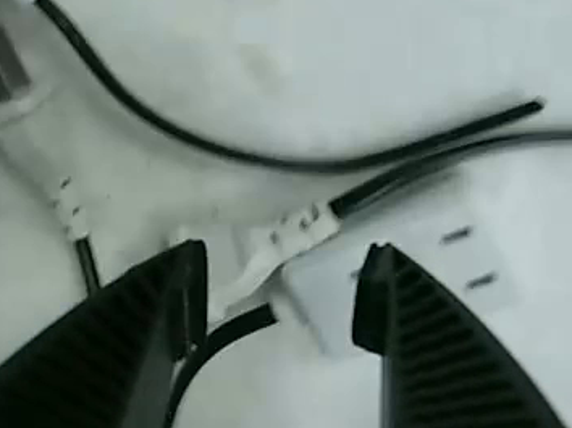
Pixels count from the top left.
- What is the distance between the camera and the loose plug at pixel <0, 75> (mm)? A rough figure will do. Leave out the unit.
= 153
- Checking: how far is the surface at <396, 91> from my camera right now (mm)? A rough figure will do. Leave out the unit.
= 170
- Which is closest to the camera between the slotted socket block at pixel <419, 272> and the surface at <29, 312>?
= slotted socket block at pixel <419, 272>
- At what distance from the camera does the surface at <361, 183> appear (mm)? A rough figure will do. Leave out the unit.
= 178
- Please report the distance between the lens and the surface at <302, 79>. Use mm. A rough figure will do. Leave out the unit.
= 170
- what is distance between the slotted socket block at pixel <419, 272> and the surface at <302, 79>
Use mm. A rough figure will do. Leave out the unit.
= 64
- What's nearer the camera in this picture, the surface at <438, 289> or the surface at <251, 335>?
= surface at <438, 289>
